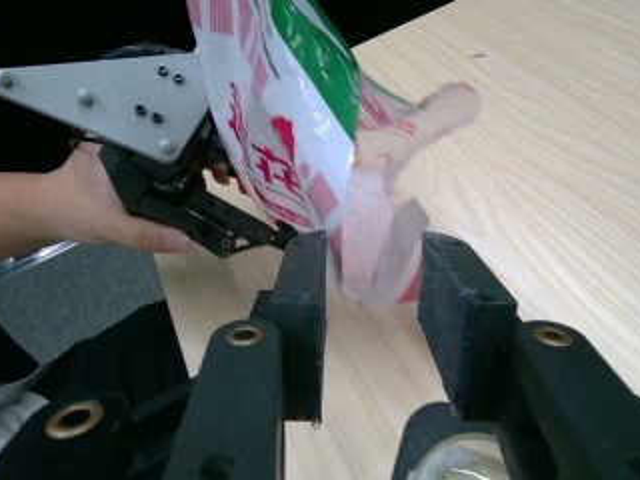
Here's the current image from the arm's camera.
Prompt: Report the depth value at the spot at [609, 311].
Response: Close to 27.1 centimetres.

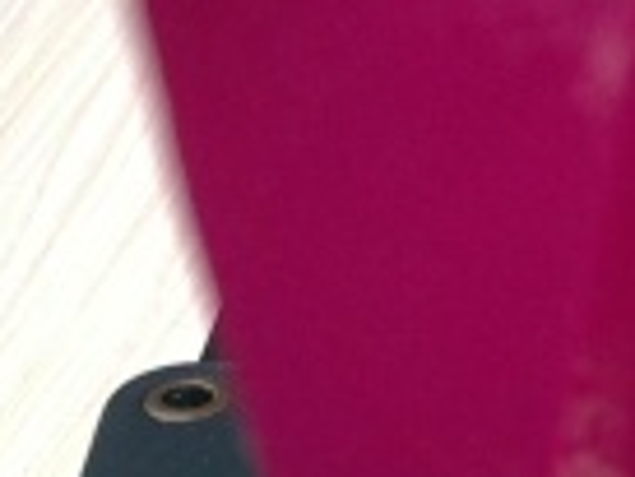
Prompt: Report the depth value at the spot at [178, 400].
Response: Close to 8.1 centimetres.

